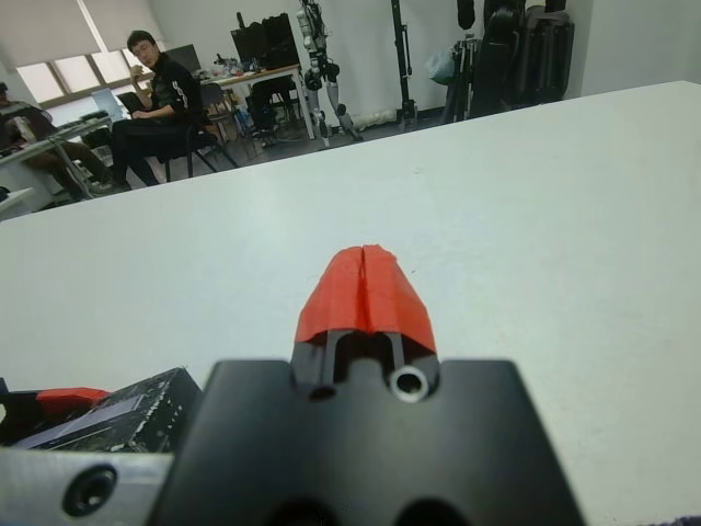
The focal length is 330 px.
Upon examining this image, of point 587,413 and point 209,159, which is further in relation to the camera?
point 209,159

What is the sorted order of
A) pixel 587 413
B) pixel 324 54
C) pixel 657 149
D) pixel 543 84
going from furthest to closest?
pixel 324 54 > pixel 543 84 > pixel 657 149 > pixel 587 413

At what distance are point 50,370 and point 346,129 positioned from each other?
3085mm

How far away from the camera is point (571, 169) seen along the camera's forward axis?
373 mm

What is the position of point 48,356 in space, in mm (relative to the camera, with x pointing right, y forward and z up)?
(-269, 276, -63)

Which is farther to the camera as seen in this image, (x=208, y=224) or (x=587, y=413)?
(x=208, y=224)

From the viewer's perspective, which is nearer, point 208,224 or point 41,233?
point 208,224

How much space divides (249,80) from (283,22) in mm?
612

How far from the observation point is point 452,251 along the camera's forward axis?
28.8 centimetres

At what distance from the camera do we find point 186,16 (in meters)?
3.27

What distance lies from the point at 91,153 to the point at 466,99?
291.5 cm

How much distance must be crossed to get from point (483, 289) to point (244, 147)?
3745 mm

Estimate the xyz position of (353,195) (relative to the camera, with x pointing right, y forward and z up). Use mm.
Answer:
(-10, 430, 116)

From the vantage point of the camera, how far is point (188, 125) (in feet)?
7.33

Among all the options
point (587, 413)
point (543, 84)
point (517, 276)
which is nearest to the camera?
point (587, 413)

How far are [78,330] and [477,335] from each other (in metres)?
0.35

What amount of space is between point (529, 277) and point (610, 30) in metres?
2.37

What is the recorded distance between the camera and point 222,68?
3.34 meters

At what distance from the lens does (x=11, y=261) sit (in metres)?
0.48

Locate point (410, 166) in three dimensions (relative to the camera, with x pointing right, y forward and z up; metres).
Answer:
(0.072, 0.478, 0.173)

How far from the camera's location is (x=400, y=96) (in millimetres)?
2958

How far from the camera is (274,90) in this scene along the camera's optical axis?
335.7 cm

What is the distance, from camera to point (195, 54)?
11.322ft
